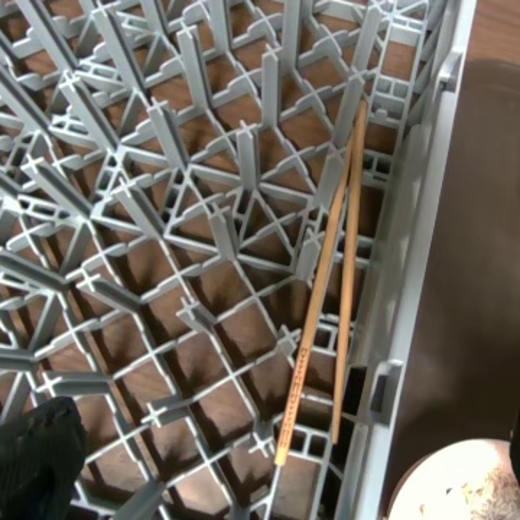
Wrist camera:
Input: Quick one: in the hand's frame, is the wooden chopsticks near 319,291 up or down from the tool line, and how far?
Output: down: 8.5cm
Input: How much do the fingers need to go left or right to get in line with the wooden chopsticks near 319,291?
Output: right: 1.9cm
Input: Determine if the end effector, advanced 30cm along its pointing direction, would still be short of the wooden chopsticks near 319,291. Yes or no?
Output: no
